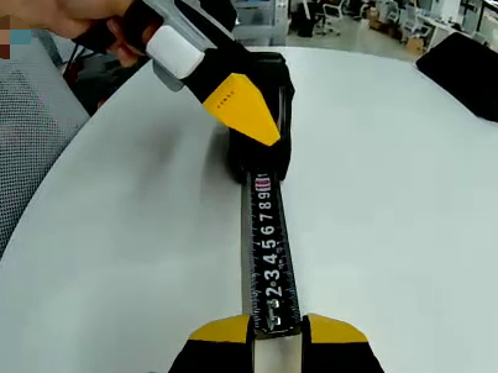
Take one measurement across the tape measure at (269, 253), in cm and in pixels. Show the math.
Real size ≈ 2.3 cm
Edges: (248, 257), (288, 250)
Size in the image = √((288 - 248)² + (257 - 250)²) = 41 px
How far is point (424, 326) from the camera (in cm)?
12.2
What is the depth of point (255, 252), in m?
0.14
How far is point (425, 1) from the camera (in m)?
3.88
